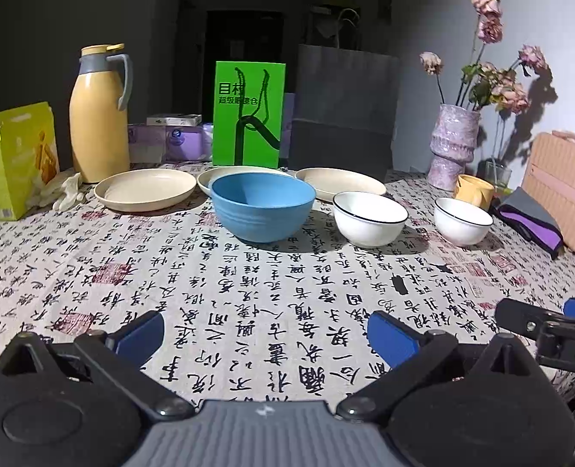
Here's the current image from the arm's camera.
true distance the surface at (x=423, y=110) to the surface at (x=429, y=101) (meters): 0.079
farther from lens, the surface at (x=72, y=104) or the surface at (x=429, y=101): surface at (x=429, y=101)
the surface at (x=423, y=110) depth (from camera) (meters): 1.714
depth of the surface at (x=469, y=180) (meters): 0.719
